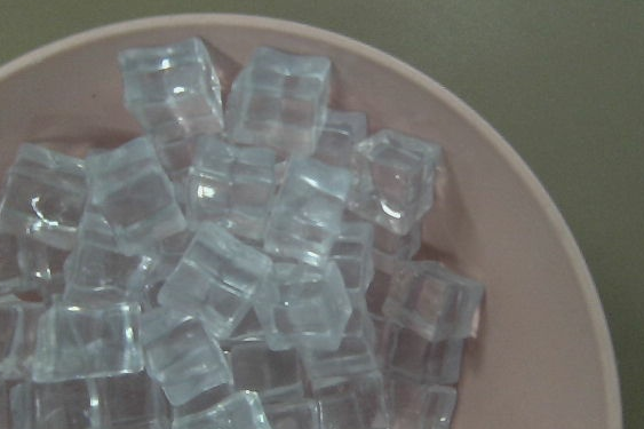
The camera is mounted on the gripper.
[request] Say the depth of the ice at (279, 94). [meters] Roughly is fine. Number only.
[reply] 0.16
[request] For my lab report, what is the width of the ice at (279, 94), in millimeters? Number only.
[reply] 29
